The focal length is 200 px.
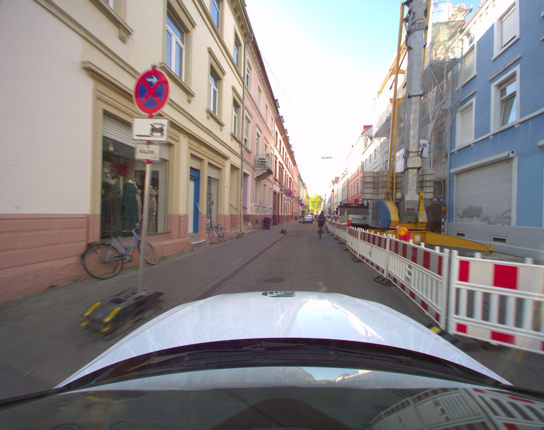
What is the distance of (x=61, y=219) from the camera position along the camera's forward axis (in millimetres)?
3545

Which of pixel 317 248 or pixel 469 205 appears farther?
pixel 469 205

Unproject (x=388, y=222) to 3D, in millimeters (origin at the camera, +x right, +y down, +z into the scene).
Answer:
(4952, 377, 8975)

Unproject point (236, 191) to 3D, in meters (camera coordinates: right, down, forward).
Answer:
(-2.31, -1.30, 12.06)

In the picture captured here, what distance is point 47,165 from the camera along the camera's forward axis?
3381mm

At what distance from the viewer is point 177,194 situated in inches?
260

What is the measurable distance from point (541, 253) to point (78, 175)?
512 inches

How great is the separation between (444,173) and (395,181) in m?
3.77

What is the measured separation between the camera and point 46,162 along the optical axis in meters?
3.38

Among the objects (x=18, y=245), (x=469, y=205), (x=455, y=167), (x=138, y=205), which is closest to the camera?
(x=18, y=245)

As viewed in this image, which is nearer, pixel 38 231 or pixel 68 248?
pixel 38 231

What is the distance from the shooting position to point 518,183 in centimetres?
768

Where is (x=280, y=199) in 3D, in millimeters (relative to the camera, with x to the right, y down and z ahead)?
(670, -1884, 27063)

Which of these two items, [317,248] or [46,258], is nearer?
[46,258]

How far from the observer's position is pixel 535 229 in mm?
6978

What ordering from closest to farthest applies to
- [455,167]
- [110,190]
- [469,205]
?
1. [110,190]
2. [469,205]
3. [455,167]

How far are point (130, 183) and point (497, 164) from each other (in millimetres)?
13719

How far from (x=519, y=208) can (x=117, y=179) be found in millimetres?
13810

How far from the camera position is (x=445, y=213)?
11849 mm

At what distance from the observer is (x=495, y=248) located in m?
8.46

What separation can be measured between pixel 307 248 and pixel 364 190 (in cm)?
460

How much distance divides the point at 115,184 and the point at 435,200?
16.4 metres

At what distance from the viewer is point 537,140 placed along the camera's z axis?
6759 mm
